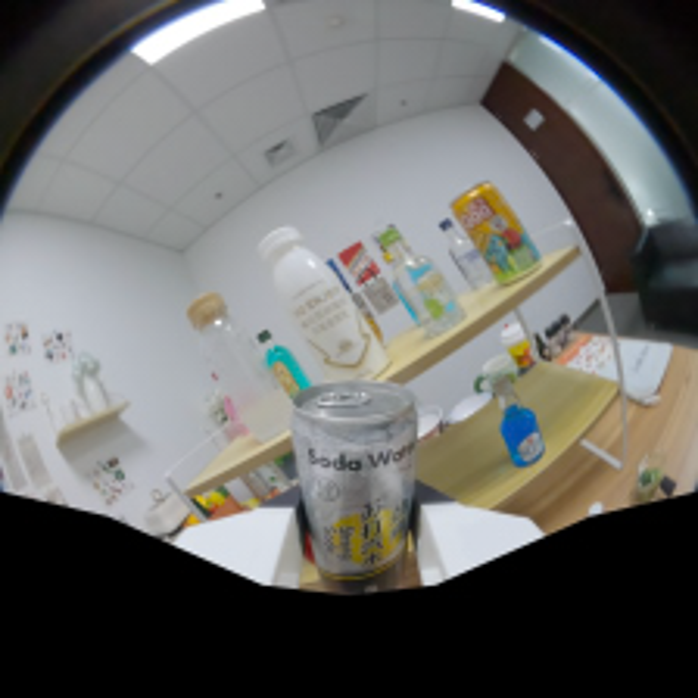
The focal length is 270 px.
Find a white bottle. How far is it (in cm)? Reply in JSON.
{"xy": [306, 303], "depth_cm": 20.6}
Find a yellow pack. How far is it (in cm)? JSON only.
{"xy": [487, 232], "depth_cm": 20.0}
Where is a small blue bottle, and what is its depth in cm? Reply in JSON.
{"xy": [518, 434], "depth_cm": 21.1}
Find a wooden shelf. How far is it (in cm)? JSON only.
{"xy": [462, 325], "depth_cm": 19.5}
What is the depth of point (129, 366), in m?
0.980
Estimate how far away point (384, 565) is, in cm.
9.2
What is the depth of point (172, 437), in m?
1.042
